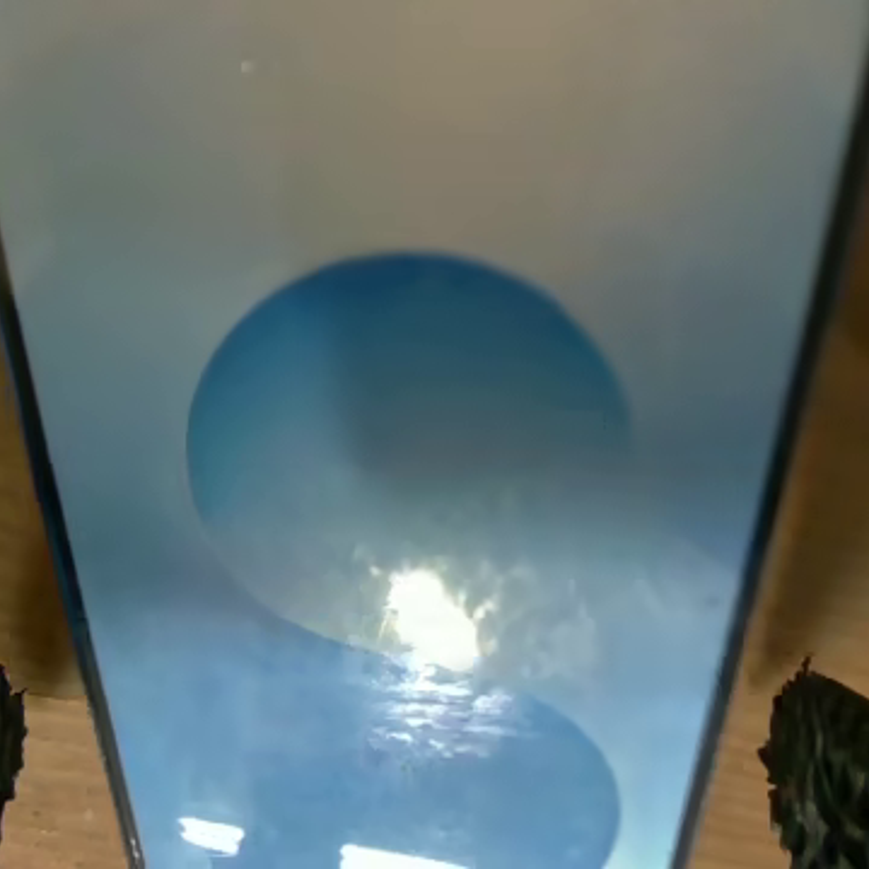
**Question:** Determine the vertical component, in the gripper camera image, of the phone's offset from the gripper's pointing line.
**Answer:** 5.7 cm up.

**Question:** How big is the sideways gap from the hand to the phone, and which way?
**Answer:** 0.2 cm to the right.

